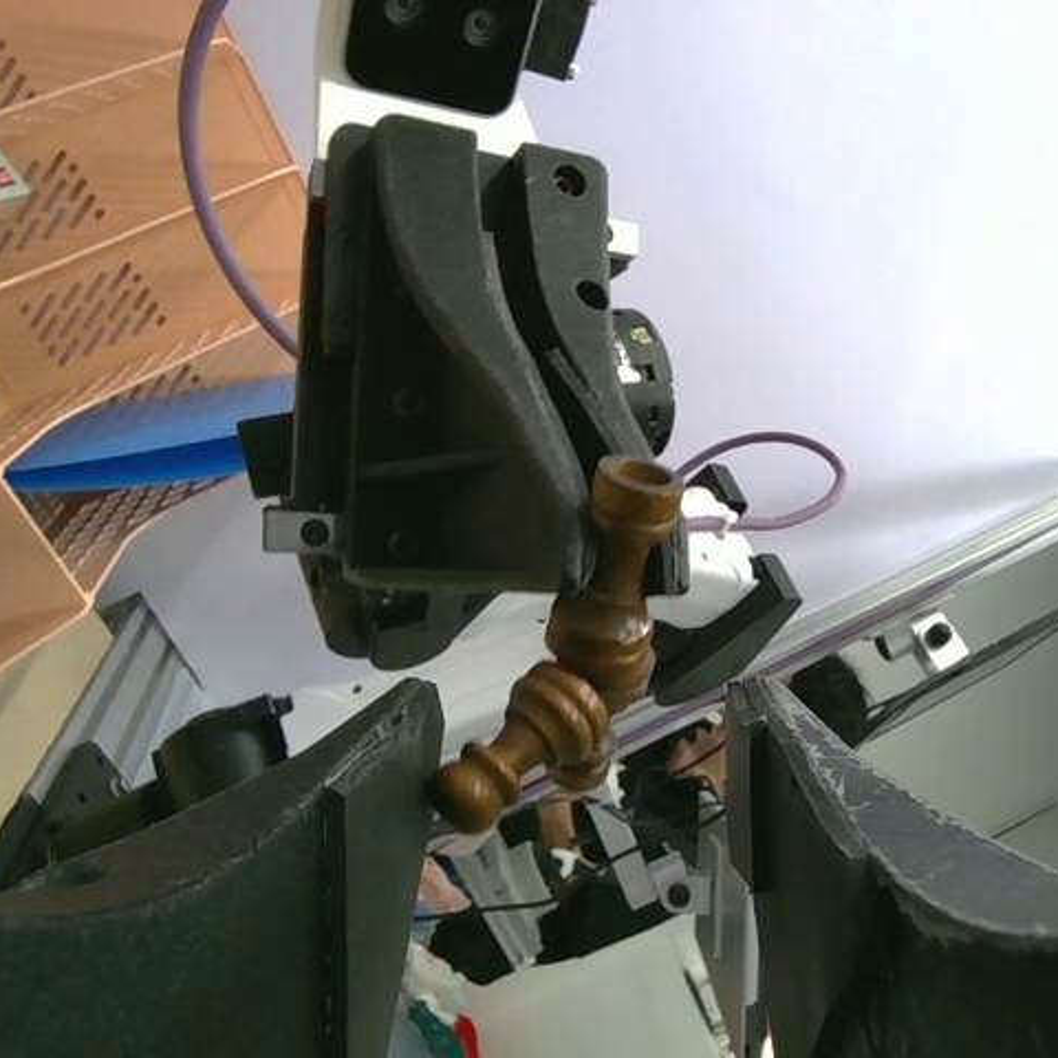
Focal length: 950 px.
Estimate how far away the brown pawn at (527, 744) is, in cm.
13.7
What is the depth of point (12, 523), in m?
0.477
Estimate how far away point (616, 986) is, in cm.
305.8
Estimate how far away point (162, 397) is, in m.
0.677
